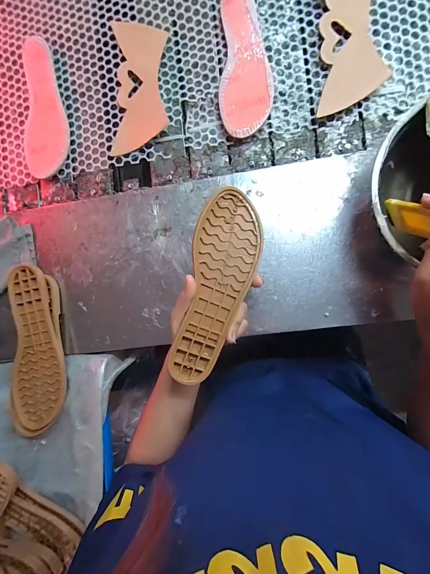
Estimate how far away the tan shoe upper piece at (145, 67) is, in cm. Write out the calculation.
Edges: (133, 22), (132, 151)
Physical span ≈ 20.7 cm
Span in the image = √((133 - 132)² + (151 - 22)²) = 129 px
Focal length ≈ 250 px
Depth = focal length × physical span / span in the image = 250 × 20.7 / 129 = 40.1 cm
